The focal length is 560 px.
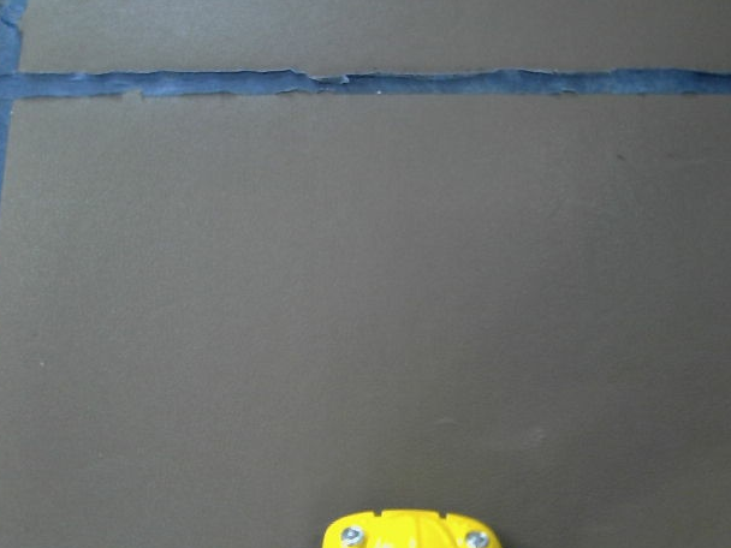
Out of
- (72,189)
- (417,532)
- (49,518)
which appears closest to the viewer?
(417,532)

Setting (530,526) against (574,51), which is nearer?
(530,526)

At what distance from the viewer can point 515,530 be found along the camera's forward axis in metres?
0.157

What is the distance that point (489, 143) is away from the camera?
0.182 meters

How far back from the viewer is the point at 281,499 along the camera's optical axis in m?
0.158

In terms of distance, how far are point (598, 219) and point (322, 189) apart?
0.087 metres

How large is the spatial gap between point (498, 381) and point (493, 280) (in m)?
0.031

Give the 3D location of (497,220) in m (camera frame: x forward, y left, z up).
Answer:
(0.176, -0.041, 0.017)

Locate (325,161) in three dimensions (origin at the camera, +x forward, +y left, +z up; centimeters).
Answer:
(18.0, 1.3, 3.6)

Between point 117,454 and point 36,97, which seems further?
point 36,97

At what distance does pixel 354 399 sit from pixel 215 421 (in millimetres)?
41

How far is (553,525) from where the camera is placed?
0.157 meters

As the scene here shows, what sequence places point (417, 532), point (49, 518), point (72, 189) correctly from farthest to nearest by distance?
1. point (72, 189)
2. point (49, 518)
3. point (417, 532)

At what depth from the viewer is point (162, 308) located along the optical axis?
0.170 metres

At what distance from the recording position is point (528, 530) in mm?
157

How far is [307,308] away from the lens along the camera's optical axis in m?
0.170

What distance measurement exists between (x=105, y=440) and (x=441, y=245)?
4.53 inches

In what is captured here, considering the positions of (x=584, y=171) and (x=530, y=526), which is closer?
(x=530, y=526)

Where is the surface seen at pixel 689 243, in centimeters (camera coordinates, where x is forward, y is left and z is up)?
(17.5, -10.2, 1.0)

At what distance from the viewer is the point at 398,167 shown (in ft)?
0.590

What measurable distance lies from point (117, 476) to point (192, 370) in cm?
3.6

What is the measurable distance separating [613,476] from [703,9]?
0.160 meters

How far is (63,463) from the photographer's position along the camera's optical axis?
16.0 centimetres
